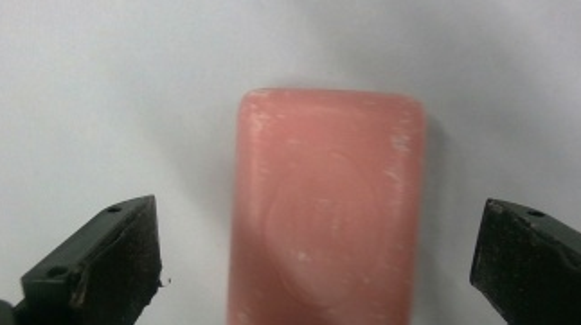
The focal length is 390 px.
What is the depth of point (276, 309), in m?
0.111
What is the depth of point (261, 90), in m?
0.114
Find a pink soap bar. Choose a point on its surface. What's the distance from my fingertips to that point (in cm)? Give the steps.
Where the fingertips would meet: pixel (307, 223), depth ≈ 11.2 cm
Pink soap bar: pixel (324, 225), depth ≈ 10.8 cm
Forward = object depth − fingertip depth = 10.8 − 11.2 = -0.4 cm
Right of the fingertips ≈ 0.5 cm
Down from the fingertips ≈ 0.0 cm
Straight-line distance = √(forward² + right² + down²) = √((-0.4)² + 0.5² + 0.0²) = 0.6 cm
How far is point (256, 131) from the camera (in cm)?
11.1
